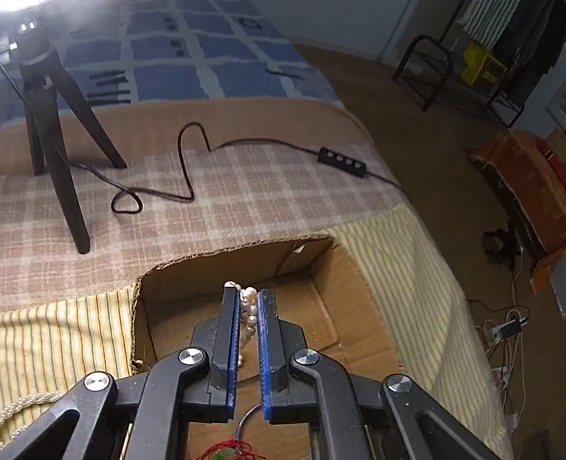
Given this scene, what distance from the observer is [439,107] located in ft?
5.51

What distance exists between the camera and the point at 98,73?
40.4 centimetres

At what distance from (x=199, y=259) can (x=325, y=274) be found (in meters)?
0.12

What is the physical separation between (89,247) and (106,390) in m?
0.23

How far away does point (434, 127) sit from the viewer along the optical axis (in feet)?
4.76

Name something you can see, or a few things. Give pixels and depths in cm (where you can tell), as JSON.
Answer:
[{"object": "pearl necklace", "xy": [246, 318]}, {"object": "black tripod", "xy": [57, 156], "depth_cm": 18.3}]

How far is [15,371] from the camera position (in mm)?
152

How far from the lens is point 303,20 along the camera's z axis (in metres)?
1.40

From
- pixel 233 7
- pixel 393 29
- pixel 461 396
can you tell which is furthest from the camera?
pixel 393 29

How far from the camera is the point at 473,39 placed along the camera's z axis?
137.6 centimetres

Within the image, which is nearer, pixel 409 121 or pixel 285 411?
pixel 285 411

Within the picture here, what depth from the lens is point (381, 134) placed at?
1.20 meters

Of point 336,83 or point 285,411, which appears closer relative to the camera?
point 285,411

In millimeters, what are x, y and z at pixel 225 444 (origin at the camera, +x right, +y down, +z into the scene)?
(-37, 161, 182)

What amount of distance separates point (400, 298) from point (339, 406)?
0.28 m

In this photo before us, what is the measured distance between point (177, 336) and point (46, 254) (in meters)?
0.15

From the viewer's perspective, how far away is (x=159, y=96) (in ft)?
1.32

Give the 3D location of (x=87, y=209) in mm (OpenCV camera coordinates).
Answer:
(-196, -19, 259)
